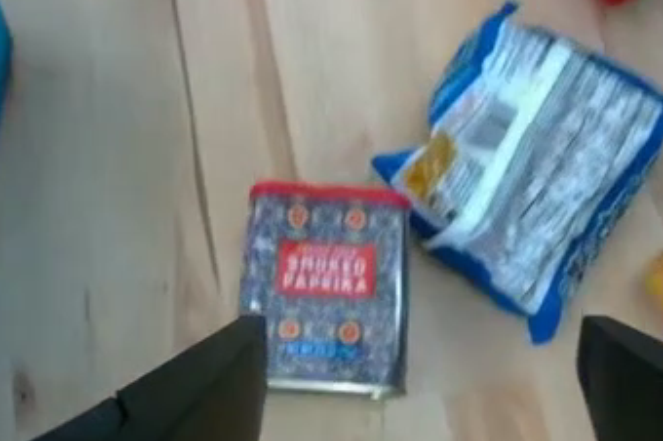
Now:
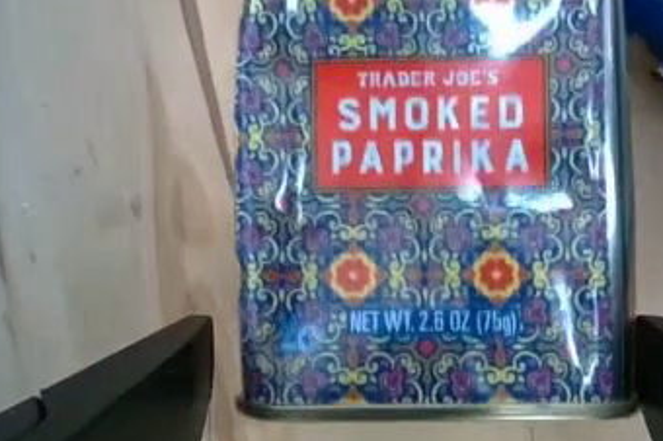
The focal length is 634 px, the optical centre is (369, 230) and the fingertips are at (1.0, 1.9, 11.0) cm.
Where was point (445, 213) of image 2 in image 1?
[330, 306]
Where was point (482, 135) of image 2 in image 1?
[347, 275]
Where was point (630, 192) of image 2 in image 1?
[407, 301]
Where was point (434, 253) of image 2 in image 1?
[323, 322]
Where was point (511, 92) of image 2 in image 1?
[361, 258]
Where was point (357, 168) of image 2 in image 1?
[294, 285]
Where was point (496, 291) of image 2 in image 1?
[348, 339]
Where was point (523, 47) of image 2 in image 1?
[366, 241]
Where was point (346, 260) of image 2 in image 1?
[287, 322]
